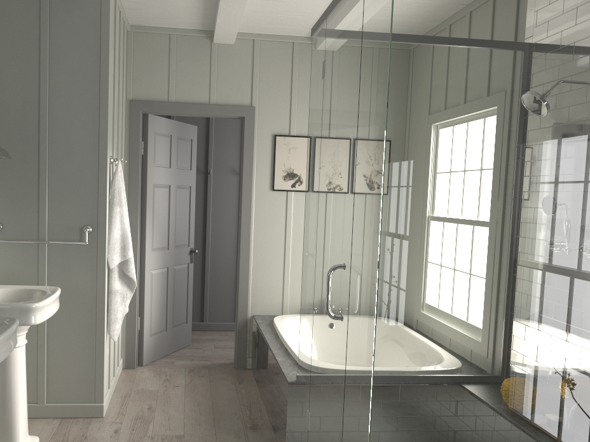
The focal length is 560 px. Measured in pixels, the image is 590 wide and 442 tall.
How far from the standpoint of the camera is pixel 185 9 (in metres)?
4.02

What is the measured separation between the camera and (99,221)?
3.45m

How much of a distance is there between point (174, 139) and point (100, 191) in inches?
61.2

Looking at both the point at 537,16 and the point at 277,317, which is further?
the point at 277,317

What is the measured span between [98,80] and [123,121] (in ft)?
2.59

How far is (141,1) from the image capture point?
3859 millimetres

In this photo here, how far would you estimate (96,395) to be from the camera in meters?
3.50

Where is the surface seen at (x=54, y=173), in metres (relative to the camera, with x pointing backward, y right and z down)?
(-3.39, -1.49, -0.30)

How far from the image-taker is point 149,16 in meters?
4.18

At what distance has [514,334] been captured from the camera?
196 centimetres

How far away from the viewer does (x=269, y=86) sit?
4640 mm

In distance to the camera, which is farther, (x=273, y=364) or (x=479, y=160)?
(x=273, y=364)

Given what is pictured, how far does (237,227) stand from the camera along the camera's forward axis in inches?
235

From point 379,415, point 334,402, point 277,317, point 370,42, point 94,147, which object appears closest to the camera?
point 379,415

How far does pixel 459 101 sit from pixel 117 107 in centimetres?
277

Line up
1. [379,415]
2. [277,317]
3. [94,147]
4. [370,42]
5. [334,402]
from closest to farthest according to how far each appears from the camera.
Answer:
[379,415] < [370,42] < [334,402] < [94,147] < [277,317]

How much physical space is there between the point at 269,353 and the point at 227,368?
1063mm

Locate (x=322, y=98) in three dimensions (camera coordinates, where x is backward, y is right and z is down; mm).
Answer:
(-2716, 130, -582)

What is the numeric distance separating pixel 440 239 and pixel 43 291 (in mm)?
2243

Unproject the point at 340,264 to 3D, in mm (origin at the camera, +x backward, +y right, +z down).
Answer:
(-2234, 177, 172)

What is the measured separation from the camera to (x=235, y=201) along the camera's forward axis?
594 centimetres

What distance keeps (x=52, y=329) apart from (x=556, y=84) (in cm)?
304
